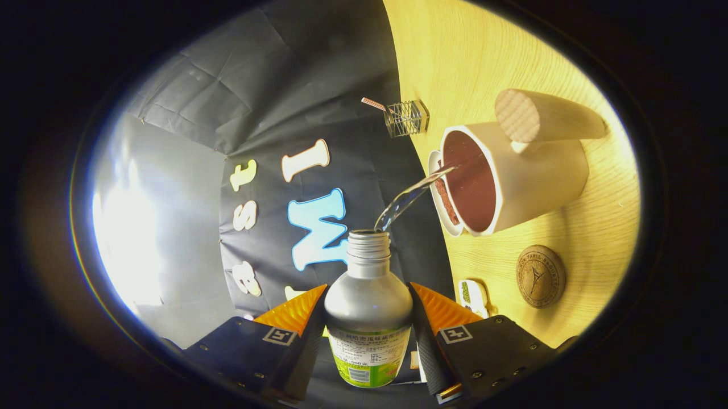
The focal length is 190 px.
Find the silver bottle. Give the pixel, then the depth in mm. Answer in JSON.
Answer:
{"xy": [368, 295], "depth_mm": 99}

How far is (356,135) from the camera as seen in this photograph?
0.759 m

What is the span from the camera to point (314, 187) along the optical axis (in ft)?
2.503

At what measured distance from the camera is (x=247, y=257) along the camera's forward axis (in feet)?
2.674

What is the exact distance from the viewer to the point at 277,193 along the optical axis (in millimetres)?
820

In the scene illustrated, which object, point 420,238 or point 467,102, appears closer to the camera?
point 467,102

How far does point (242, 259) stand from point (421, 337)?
1.074 m

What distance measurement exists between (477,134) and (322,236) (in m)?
0.693

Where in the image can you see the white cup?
(529, 176)

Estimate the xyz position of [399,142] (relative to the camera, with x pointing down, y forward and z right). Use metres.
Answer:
(-0.319, 0.697, 0.120)

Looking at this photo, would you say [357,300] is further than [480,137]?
Yes

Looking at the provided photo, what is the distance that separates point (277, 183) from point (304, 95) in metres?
0.519

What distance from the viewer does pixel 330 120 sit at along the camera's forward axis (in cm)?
80.9

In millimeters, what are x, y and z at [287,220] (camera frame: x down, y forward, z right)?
(41, 769, -363)

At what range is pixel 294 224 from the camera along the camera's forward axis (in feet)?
2.471

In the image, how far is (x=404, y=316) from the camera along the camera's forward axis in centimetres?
9.8

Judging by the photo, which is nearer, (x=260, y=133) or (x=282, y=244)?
(x=282, y=244)

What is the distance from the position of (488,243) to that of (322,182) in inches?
26.38

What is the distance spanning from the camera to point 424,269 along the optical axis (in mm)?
585
